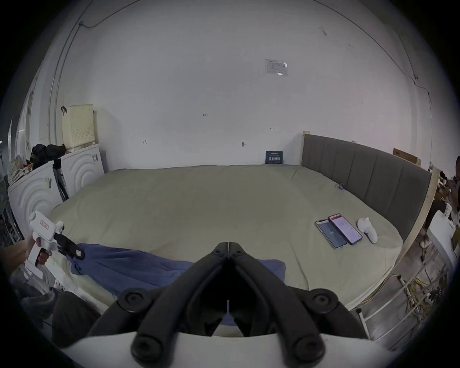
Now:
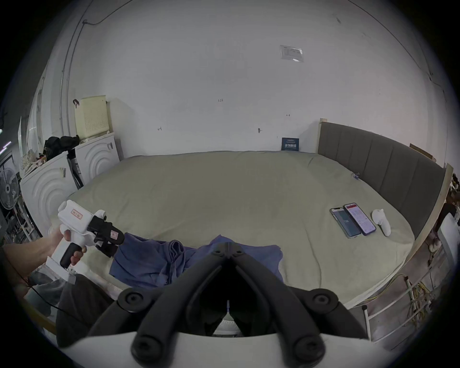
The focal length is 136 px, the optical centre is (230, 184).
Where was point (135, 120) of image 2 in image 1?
[121, 132]
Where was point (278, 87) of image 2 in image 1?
[263, 101]
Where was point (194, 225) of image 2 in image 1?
[180, 244]
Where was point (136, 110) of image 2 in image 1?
[122, 122]
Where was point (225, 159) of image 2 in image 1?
[209, 174]
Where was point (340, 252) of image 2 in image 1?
[326, 263]
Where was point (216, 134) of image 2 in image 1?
[201, 149]
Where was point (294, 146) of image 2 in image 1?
[278, 159]
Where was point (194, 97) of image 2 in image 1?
[179, 110]
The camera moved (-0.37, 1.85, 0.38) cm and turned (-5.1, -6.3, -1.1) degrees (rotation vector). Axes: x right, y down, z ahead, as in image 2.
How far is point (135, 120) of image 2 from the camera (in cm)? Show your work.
Match in image 1: (121, 132)
Lens distortion: too large to triangulate
Depth ≈ 115.0 cm
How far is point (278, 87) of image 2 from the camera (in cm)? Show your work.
Match in image 1: (263, 101)
Lens distortion: too large to triangulate
Depth ≈ 96.7 cm
